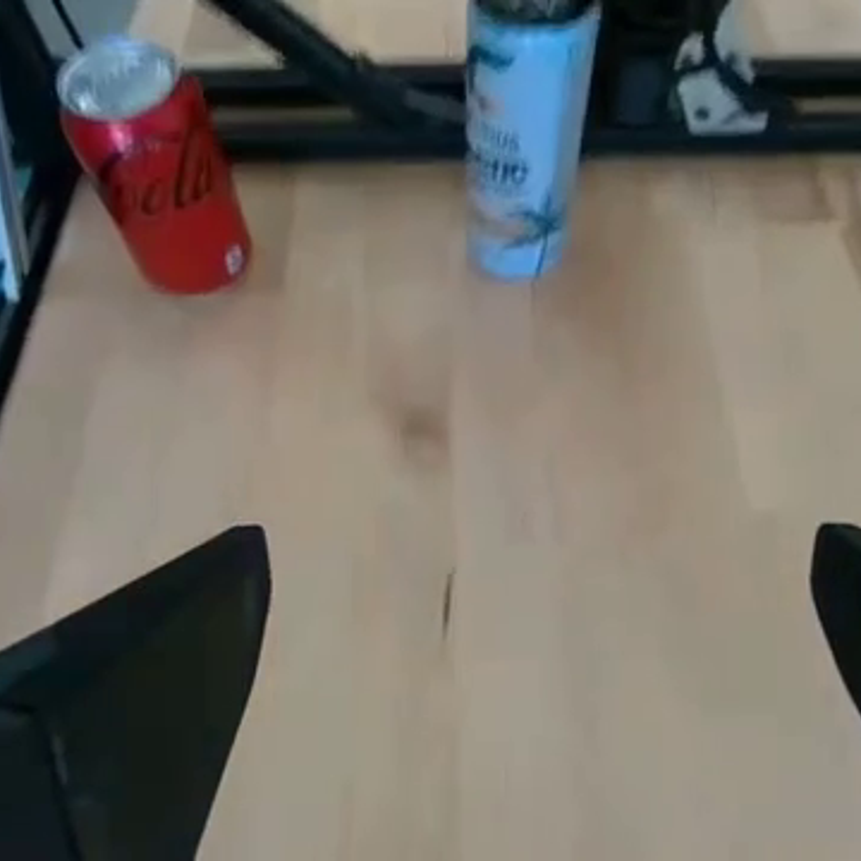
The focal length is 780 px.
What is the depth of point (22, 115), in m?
0.462
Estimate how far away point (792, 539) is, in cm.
36.7
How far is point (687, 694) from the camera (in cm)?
33.2
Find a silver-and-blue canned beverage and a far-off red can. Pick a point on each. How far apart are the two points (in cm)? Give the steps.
Silver-and-blue canned beverage: at (532, 39), depth: about 31.3 cm
Far-off red can: at (132, 104), depth: about 33.8 cm
Offset in the image plane: about 17.4 cm
Depth offset = 33.8 - 31.3 = 2.5 cm
Distance = sqrt(offset in the image plane^2 + depth offset^2) = sqrt(17.4^2 + 2.5^2) = 17.6 cm
